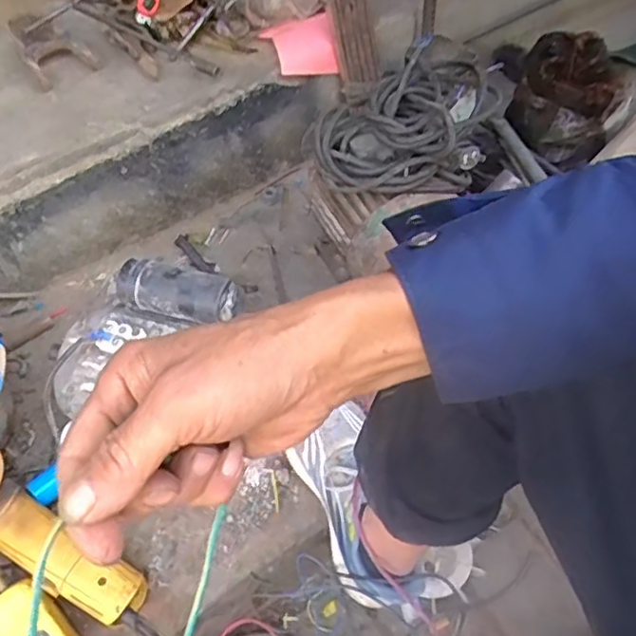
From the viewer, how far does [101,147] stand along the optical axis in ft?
3.02

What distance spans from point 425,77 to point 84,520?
28.69 inches

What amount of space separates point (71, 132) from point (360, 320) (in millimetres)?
820

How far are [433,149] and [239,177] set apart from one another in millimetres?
425

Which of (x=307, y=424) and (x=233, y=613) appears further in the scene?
(x=233, y=613)

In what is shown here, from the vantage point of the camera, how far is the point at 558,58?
3.204ft

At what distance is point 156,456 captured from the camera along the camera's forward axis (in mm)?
251

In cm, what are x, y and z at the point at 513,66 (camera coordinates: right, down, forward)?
(36.9, -47.5, 121.1)

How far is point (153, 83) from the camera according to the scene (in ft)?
3.33

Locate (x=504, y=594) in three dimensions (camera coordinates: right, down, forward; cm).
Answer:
(24.7, 36.6, 84.8)

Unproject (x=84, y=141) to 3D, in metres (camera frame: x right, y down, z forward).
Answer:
(-0.344, -0.259, 0.942)

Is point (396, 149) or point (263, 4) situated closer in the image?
point (396, 149)

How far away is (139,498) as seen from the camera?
0.28 meters

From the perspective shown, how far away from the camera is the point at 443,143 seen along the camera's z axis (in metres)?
0.74

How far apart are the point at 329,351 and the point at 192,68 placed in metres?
0.86

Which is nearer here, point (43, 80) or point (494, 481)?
point (494, 481)

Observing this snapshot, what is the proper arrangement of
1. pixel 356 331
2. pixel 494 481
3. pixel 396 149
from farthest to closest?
1. pixel 396 149
2. pixel 494 481
3. pixel 356 331

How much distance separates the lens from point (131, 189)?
98.0 centimetres

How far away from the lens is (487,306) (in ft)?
0.97

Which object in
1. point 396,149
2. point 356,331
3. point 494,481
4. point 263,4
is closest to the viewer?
point 356,331

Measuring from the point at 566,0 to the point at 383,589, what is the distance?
3.290 feet

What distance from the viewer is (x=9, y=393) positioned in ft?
2.90

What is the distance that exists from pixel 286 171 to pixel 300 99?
121 mm
